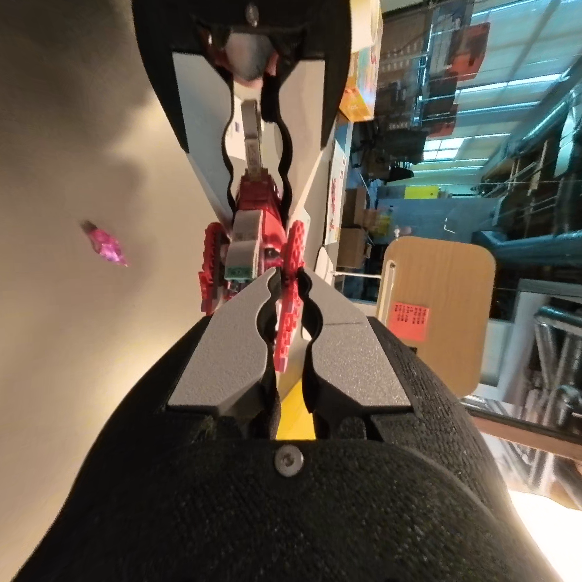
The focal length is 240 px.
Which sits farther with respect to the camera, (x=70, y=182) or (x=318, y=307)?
(x=70, y=182)

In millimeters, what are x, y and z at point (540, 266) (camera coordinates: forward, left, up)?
(3905, -3982, 395)

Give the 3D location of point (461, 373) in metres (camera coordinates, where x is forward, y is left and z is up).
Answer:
(0.539, -0.377, -0.183)

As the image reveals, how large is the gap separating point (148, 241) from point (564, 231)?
5.07 metres

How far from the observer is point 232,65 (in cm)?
13.8

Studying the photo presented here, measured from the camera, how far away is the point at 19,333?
130 mm

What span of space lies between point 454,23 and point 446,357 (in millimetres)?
4001

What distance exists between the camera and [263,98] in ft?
0.47

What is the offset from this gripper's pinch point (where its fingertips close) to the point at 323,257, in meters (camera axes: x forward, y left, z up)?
(0.458, -0.082, 0.071)

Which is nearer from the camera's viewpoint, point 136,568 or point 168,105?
point 136,568

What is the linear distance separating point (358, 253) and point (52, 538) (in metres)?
3.12

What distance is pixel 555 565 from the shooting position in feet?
1.76

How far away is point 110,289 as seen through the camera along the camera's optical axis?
169 mm

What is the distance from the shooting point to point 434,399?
66mm

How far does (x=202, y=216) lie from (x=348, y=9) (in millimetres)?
176

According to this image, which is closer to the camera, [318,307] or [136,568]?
[136,568]

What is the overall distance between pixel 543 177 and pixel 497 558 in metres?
5.95

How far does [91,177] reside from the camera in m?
0.15

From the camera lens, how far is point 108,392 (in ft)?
0.58

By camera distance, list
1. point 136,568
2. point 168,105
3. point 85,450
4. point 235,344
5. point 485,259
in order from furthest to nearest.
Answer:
point 485,259
point 85,450
point 168,105
point 235,344
point 136,568

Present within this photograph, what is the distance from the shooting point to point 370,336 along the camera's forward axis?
86 millimetres

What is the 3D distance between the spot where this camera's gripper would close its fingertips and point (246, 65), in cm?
11.7

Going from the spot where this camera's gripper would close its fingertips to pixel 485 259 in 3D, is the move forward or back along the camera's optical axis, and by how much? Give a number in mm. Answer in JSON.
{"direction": "forward", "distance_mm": 390}

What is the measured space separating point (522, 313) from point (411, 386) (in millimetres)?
4380

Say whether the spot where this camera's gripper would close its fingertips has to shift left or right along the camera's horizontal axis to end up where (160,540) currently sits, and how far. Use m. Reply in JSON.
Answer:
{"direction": "left", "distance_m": 0.021}

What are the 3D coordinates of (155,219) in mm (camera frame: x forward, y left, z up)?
(193, 107, 57)

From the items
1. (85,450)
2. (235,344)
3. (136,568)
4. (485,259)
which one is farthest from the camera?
(485,259)
